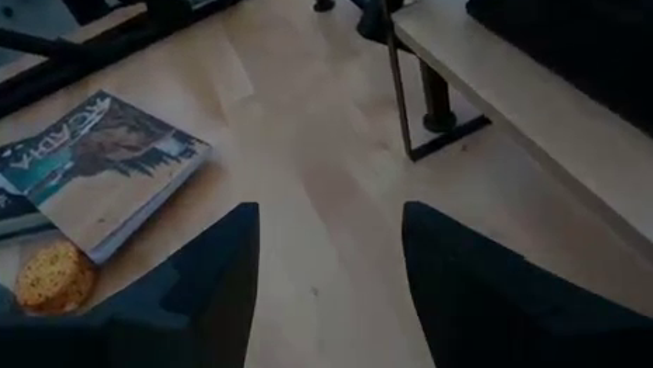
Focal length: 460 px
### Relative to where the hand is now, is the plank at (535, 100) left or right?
right

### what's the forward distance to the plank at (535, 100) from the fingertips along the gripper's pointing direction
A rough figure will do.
about 5 in

